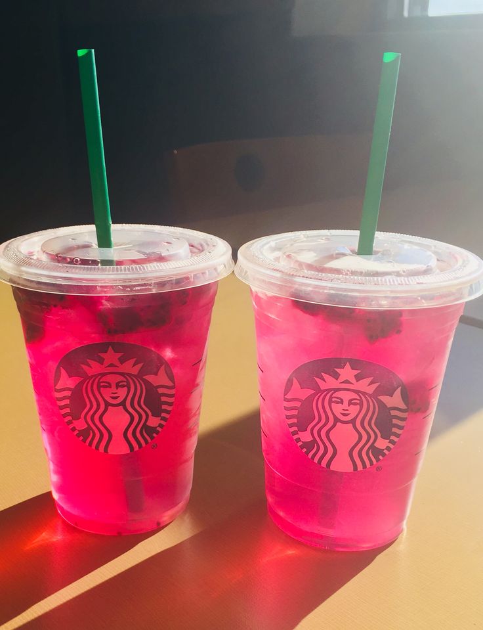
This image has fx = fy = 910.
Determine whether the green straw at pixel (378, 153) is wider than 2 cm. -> No
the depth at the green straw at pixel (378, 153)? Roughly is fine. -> I'd estimate 0.37 m.
